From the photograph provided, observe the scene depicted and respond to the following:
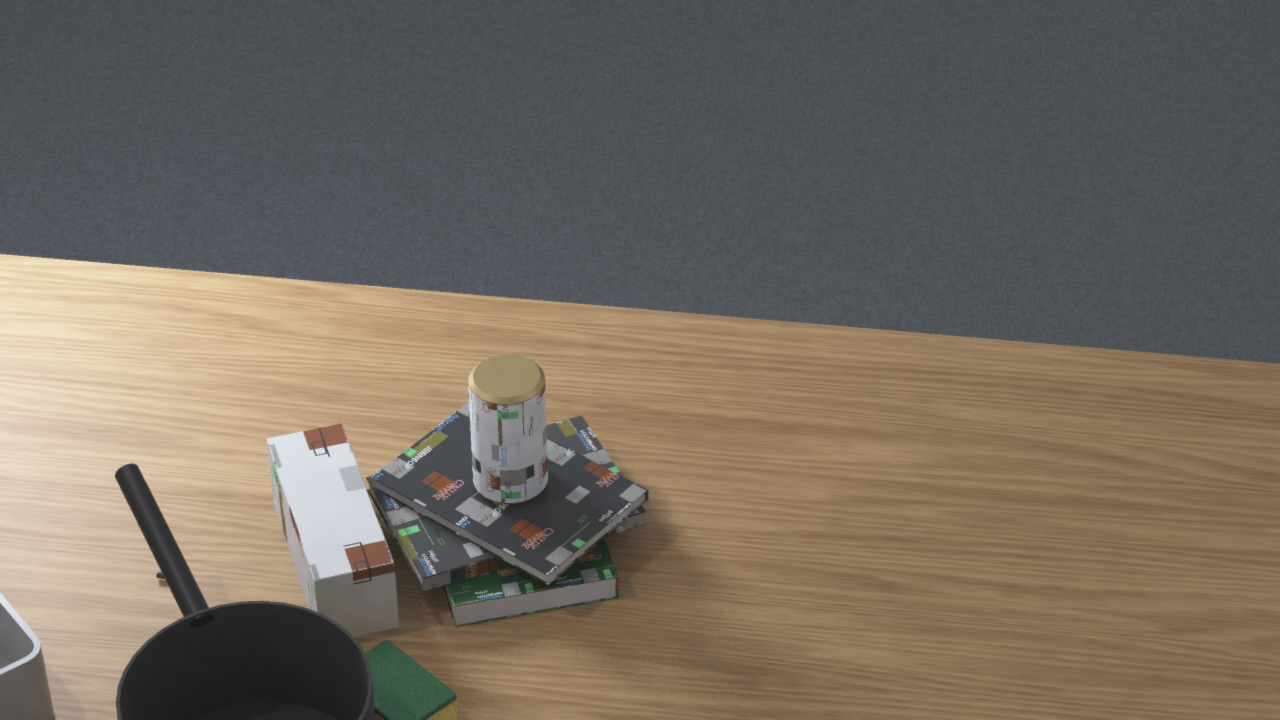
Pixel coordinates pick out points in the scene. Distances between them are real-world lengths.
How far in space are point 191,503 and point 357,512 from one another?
204mm

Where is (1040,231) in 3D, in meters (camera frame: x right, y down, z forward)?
(0.632, -0.203, 4.336)

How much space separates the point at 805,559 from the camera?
2.44 meters

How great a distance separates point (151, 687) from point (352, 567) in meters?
0.20

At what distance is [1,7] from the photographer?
4852 mm

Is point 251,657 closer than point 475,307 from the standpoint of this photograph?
Yes

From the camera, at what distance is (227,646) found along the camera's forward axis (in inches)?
88.63

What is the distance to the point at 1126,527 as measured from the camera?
246.9 centimetres

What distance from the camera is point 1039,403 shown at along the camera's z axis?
8.543 feet

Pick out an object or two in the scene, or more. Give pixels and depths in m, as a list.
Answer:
- can (508, 428): 2.352 m

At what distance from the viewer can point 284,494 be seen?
2.40 m

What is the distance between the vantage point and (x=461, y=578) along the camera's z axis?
7.795 ft

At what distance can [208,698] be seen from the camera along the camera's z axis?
7.464 feet

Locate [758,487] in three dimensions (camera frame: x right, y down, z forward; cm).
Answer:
(10.8, 11.6, 251.1)

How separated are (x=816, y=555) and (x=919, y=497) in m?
0.12

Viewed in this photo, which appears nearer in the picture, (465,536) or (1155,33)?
(465,536)

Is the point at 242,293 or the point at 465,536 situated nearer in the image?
the point at 465,536

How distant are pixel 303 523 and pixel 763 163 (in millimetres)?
2226
